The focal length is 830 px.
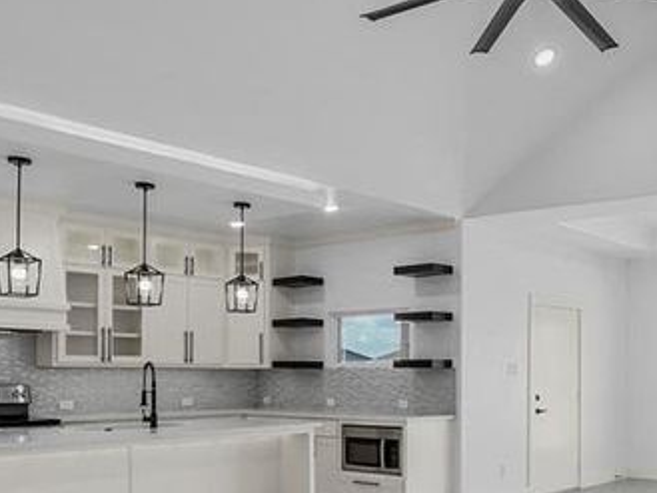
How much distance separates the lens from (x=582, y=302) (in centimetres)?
894

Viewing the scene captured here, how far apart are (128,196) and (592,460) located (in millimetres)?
5512

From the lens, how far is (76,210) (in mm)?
7912

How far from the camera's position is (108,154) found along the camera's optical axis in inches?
235

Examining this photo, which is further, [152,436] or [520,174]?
[520,174]

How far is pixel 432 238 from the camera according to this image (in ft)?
25.7

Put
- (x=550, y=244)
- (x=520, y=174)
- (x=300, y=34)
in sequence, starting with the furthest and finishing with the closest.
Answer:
(x=550, y=244), (x=520, y=174), (x=300, y=34)

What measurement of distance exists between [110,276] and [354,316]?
2219 mm

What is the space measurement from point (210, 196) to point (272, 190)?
56cm

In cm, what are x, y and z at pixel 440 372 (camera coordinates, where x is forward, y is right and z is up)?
(762, 103, -116)

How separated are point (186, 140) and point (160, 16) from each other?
118 cm

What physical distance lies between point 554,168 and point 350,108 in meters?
1.86

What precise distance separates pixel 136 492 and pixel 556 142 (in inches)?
161

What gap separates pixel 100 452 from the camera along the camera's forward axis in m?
5.57

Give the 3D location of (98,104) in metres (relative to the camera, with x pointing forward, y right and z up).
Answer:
(5.51, -1.25, 0.78)

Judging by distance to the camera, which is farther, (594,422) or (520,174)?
(594,422)

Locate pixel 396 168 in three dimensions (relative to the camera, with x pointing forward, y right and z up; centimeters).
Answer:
(676, 57, 59)

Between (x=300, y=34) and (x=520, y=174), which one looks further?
(x=520, y=174)

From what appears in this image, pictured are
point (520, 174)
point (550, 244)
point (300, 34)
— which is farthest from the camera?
point (550, 244)

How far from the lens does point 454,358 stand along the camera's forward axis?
7469 mm

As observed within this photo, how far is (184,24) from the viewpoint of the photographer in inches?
199

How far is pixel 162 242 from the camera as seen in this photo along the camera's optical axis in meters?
8.54

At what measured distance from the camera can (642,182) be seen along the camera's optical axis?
20.1 feet
